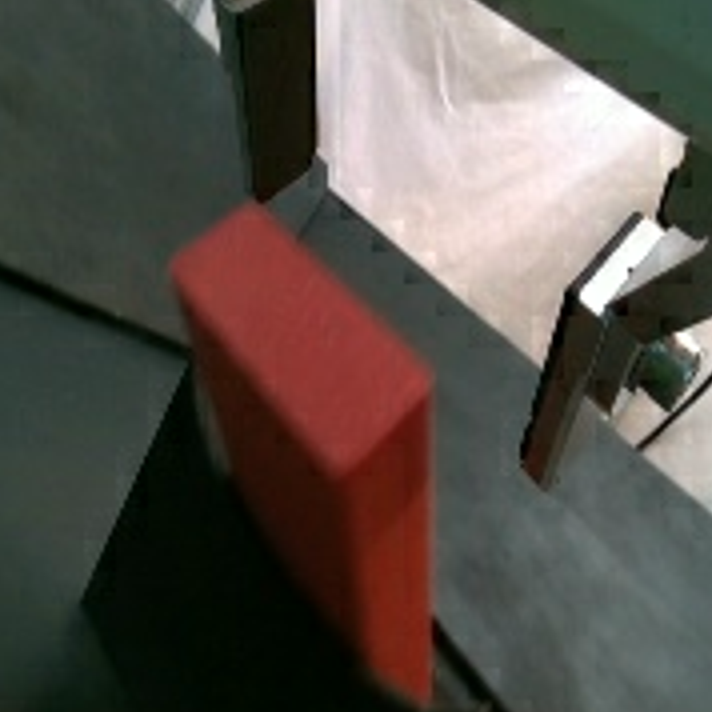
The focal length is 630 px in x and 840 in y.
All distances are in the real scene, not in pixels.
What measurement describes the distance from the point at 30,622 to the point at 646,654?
33.6cm

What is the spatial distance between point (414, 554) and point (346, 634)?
2.3 centimetres

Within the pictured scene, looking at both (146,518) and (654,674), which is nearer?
(146,518)

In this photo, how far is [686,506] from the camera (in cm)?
43.4

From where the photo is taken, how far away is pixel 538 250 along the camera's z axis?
0.622m

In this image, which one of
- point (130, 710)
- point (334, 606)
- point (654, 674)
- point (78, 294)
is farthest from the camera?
point (78, 294)

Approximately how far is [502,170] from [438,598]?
1.369 ft

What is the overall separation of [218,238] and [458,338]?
15.72 inches

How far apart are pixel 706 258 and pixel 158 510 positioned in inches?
6.31

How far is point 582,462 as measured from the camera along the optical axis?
1.483ft

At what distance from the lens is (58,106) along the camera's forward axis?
0.401 metres

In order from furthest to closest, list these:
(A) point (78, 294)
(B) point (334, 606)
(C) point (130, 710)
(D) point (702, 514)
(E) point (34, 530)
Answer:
(D) point (702, 514) → (A) point (78, 294) → (E) point (34, 530) → (C) point (130, 710) → (B) point (334, 606)

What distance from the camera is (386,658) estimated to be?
158mm

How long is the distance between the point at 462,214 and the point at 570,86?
0.153 meters

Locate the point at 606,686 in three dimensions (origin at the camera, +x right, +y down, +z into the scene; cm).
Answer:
(14.6, 14.4, 35.3)

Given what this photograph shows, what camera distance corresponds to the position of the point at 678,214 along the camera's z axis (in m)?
0.095

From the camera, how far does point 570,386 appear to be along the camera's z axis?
11.9 cm

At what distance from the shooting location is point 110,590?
0.201 m

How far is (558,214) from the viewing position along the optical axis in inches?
24.53

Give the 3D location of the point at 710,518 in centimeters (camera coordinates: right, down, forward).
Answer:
(24.7, 8.5, 42.8)

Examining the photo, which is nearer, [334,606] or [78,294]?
[334,606]

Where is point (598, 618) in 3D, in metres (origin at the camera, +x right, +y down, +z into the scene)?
(0.150, 0.122, 0.379)

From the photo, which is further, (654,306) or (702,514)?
(702,514)
